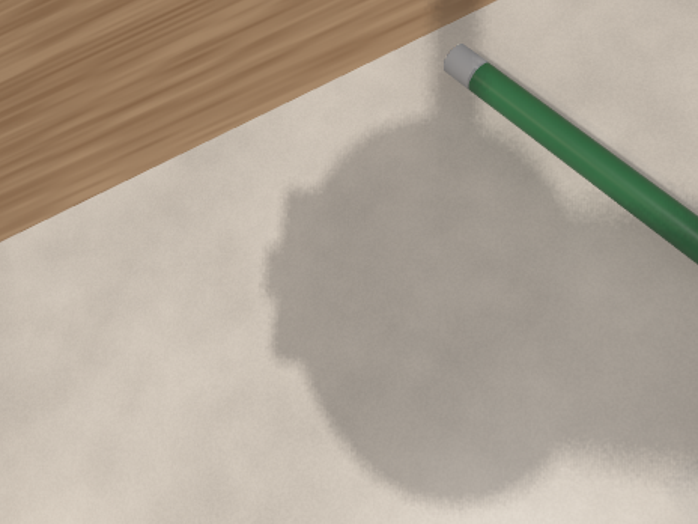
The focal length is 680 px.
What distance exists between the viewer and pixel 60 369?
239mm

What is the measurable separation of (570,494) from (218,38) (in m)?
0.208

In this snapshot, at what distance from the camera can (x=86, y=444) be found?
0.227m

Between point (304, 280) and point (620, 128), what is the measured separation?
11.4 cm

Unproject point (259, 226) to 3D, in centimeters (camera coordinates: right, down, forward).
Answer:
(-3.1, -1.2, 24.0)

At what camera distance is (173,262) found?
0.243m

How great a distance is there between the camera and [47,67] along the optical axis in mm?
289

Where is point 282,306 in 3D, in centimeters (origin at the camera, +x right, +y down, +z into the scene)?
(-2.2, 1.5, 22.8)

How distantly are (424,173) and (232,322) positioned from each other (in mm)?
82

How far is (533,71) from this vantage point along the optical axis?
235 millimetres

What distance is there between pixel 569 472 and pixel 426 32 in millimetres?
159

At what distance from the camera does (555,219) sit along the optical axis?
0.215 metres

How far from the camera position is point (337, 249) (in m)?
0.230

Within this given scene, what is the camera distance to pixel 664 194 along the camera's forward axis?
0.200 m

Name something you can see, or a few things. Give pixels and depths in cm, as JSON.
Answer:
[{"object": "pen", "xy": [608, 173], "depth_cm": 20.6}]
